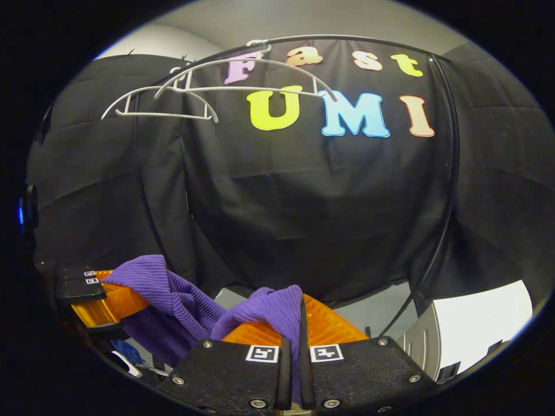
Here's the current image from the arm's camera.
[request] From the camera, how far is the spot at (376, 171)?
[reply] 75.7 centimeters
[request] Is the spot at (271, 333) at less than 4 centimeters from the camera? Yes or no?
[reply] no
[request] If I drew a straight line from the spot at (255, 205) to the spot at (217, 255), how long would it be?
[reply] 43.9 centimeters
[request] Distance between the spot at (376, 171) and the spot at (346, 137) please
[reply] 22.7 centimeters
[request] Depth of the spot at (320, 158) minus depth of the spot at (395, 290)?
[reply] -15.6 centimeters
